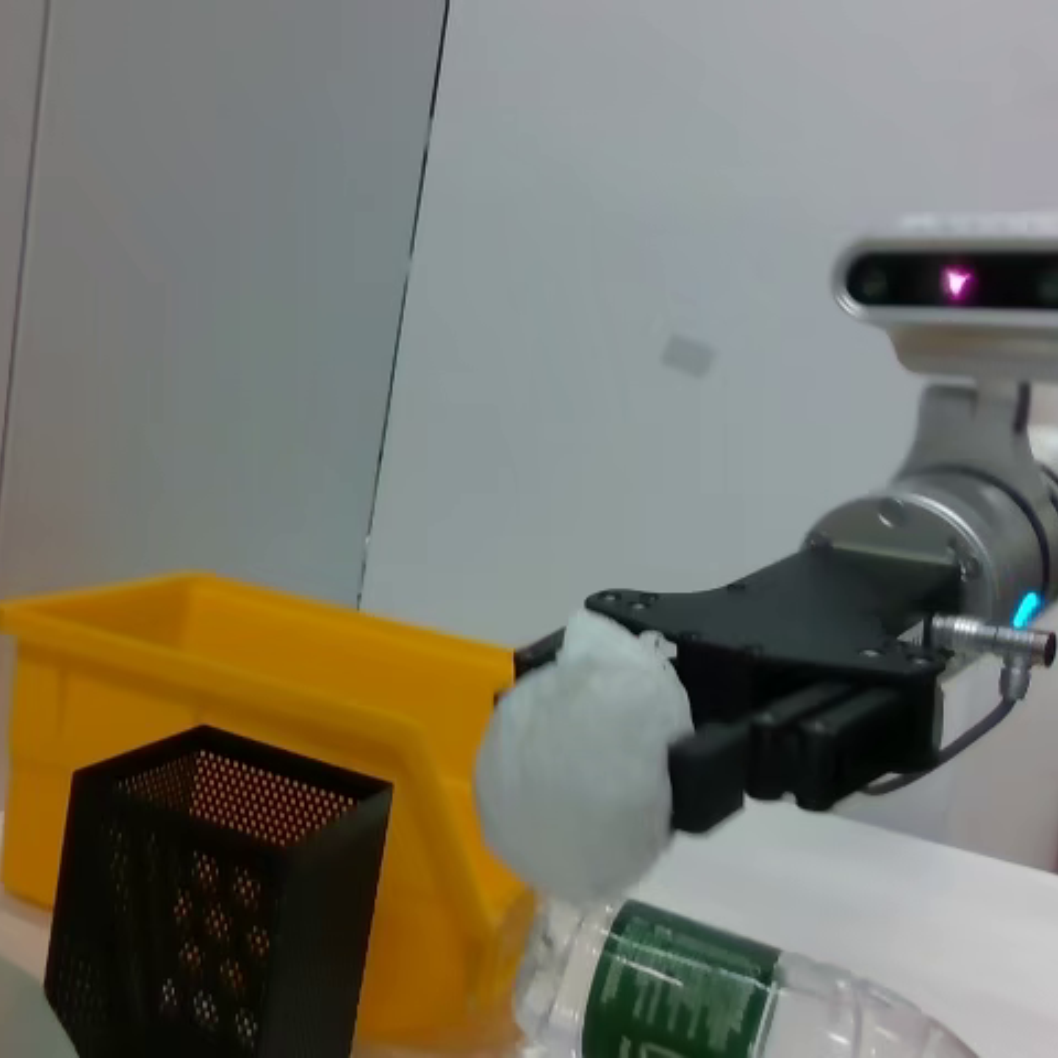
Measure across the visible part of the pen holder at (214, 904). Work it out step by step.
Physical size ≈ 9.6 cm
Opposite edges: (59, 879), (371, 925)
Size in pixels = √((371 − 59)² + (925 − 879)²) = 315 px
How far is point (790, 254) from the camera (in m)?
0.851
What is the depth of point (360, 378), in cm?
90.8
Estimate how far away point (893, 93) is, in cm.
82.2
